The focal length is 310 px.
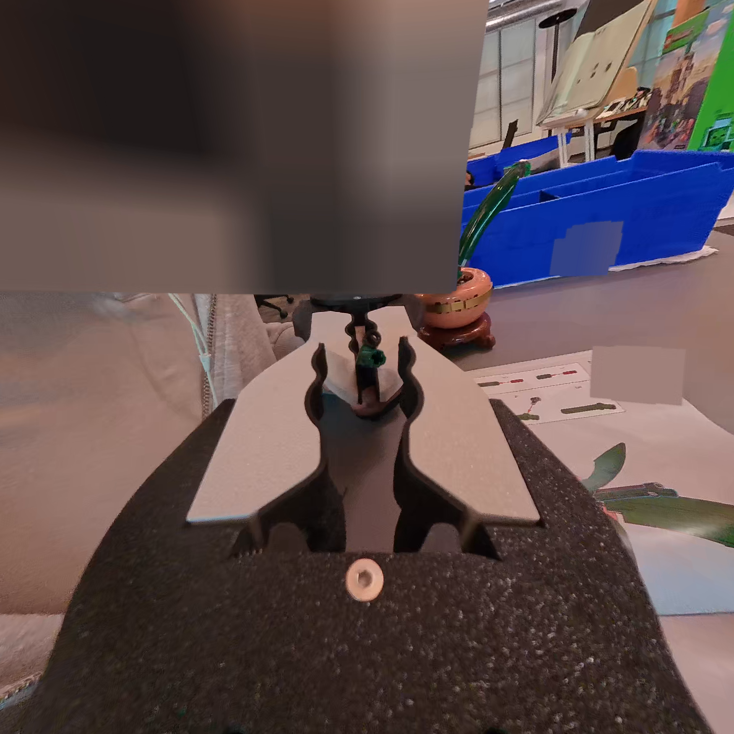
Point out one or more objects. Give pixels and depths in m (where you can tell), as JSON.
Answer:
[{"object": "peach flower pot", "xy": [457, 306]}, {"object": "long green leaf", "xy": [488, 206], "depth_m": 0.271}]

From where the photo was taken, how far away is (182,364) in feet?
0.689

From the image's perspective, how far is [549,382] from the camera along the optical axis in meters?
0.264

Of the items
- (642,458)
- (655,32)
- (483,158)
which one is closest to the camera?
(642,458)

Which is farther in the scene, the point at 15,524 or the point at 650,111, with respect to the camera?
the point at 650,111

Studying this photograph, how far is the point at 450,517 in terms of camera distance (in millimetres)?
65

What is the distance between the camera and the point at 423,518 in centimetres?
7.2

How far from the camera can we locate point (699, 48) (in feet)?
1.846

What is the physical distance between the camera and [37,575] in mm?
135

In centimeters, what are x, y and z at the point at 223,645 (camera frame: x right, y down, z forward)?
(-2.0, 3.8, 4.2)

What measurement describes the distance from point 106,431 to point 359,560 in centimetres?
18.0

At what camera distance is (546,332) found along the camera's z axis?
32.7cm

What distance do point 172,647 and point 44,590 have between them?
0.530ft

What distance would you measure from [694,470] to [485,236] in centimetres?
32.2

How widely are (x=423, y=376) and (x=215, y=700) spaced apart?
8.3cm

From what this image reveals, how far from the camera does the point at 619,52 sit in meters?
0.700

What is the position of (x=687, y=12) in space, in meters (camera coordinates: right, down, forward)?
(3.154, -3.485, 3.027)

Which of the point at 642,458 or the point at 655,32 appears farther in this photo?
the point at 655,32
